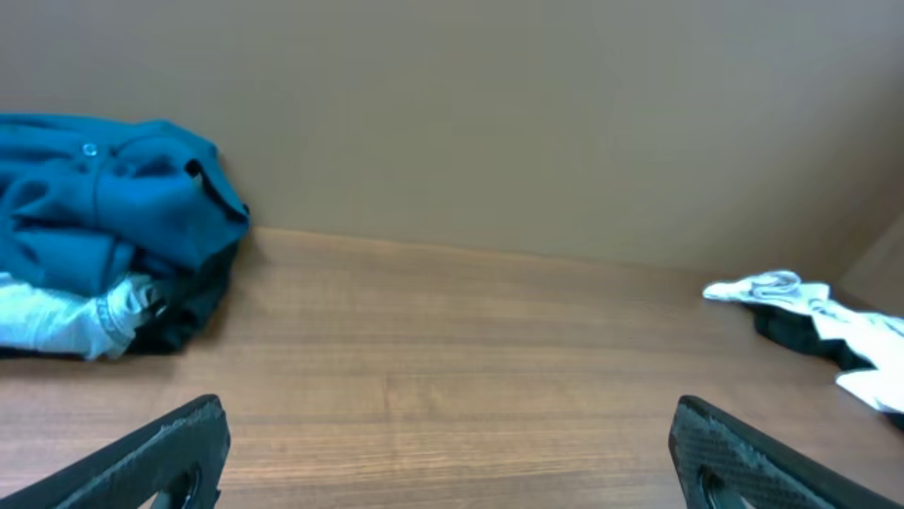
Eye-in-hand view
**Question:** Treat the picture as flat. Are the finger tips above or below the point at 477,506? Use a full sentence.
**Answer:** In the picture, the finger tips are above the point at 477,506.

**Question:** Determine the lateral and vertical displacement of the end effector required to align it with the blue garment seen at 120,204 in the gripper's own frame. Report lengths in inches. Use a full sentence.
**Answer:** Aligning the claw with the blue garment seen at 120,204 in the end effector's frame takes 9.7 in left and 1.6 in down.

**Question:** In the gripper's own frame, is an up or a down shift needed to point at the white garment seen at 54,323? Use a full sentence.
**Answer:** For pointing at the white garment seen at 54,323, the required vertical shift in the gripper's own frame is down.

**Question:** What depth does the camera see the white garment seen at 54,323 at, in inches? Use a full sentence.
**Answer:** From the viewpoint of this photo, the white garment seen at 54,323 is 11.9 in away.

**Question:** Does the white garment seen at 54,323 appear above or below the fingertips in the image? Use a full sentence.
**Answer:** In the image, the white garment seen at 54,323 is above the fingertips.

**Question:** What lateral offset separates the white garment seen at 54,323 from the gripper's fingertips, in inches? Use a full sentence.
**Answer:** I need to move sideways to line up with the white garment seen at 54,323, and the move is 10.4 in left.

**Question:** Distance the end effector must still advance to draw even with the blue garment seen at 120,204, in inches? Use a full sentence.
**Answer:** Along where the gripper points, the separation between its tips and the blue garment seen at 120,204 is 9.7 in.

